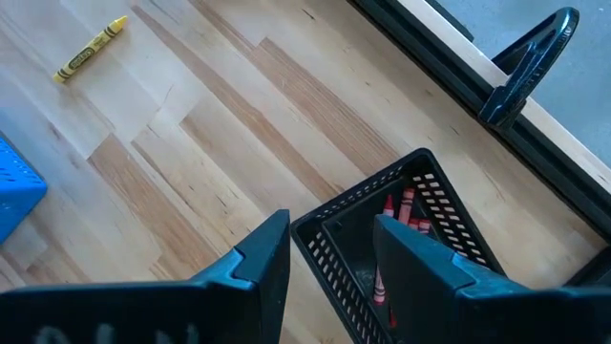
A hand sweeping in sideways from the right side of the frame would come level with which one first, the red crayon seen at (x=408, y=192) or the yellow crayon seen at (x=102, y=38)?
the red crayon

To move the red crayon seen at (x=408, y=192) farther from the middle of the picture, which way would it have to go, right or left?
right

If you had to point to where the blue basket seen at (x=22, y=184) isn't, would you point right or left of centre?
right

